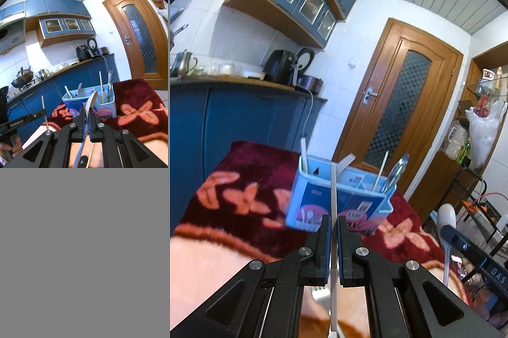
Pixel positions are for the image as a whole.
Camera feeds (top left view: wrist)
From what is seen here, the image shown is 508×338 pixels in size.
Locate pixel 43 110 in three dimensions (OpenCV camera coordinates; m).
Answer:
(-0.113, 0.071, 0.189)

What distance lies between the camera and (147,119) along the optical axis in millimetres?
165

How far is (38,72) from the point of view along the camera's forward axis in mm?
1045

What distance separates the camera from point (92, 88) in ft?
0.979

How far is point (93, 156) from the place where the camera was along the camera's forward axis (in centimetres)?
13.8

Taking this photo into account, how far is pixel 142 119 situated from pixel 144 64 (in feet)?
4.309

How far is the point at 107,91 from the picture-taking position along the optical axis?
27.8 centimetres

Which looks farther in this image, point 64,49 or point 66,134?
point 64,49

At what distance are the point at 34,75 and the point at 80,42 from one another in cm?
116.6

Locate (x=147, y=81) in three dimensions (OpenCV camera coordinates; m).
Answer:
(1.150, -0.066, 1.086)

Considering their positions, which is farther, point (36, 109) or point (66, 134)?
point (36, 109)

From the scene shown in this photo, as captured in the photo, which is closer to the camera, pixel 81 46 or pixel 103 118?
pixel 103 118

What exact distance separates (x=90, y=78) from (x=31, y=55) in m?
1.016

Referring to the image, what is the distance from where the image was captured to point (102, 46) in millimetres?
1543

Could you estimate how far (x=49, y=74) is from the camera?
1160 mm

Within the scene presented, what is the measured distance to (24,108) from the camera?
567 millimetres

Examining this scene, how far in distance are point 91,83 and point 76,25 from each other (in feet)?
3.589
